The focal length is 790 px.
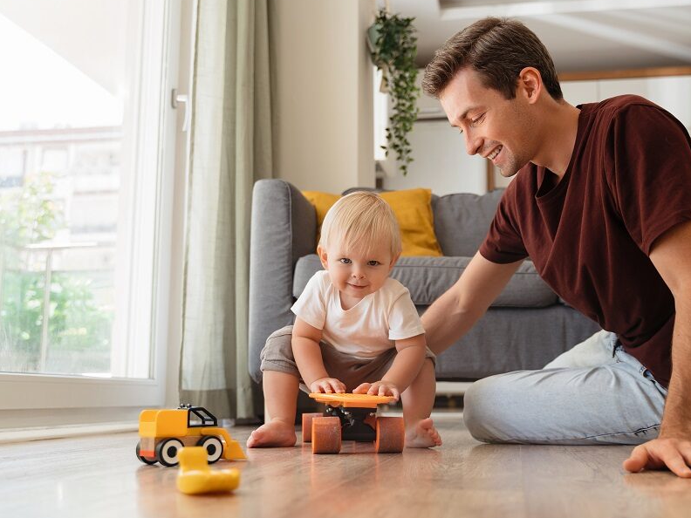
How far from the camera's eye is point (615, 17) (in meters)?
5.69

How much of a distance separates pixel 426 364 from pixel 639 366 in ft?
1.51

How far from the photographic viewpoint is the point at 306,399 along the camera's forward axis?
9.42 feet

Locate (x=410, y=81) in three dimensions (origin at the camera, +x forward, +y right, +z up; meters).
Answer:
(4.33, 0.36, 0.97)

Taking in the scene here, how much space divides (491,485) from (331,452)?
56cm

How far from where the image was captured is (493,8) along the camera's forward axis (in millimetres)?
5841

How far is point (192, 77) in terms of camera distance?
306cm

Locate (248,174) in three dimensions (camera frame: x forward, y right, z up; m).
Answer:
(3.21, -0.38, 0.33)

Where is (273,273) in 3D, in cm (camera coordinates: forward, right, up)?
(267, -24, -5)

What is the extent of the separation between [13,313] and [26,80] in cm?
66

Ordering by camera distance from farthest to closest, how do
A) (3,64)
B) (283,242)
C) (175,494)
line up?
(283,242)
(3,64)
(175,494)

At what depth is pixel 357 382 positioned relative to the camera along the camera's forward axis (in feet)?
6.02

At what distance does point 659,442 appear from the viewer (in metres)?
1.06

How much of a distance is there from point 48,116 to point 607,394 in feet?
5.90

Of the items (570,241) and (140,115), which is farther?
(140,115)

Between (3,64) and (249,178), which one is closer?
(3,64)

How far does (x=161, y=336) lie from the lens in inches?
120

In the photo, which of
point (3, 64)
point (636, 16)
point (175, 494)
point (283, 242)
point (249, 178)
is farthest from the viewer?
point (636, 16)

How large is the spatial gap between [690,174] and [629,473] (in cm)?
47

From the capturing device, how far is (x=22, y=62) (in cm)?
232

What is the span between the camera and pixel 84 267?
8.59 ft

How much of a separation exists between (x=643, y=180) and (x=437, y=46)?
17.1 feet

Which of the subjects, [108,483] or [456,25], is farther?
[456,25]
